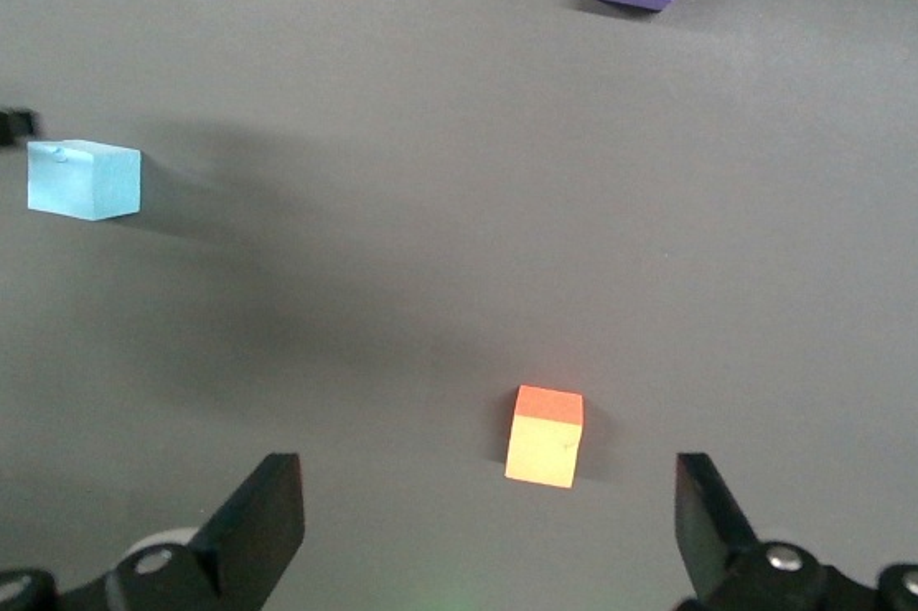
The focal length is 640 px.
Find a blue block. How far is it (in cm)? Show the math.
Pixel: (83, 178)
Endpoints: (84, 140), (84, 219)
Span in pixels = 219 − 140 = 79 px
True span ≈ 7.2 cm
Depth = focal length × true span / span in pixels = 640 × 7.2 / 79 = 58.3 cm
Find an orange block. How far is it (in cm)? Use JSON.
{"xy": [544, 433], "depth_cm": 55.7}
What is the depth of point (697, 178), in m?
0.554
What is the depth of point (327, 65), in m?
0.559
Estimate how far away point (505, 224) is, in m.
0.577
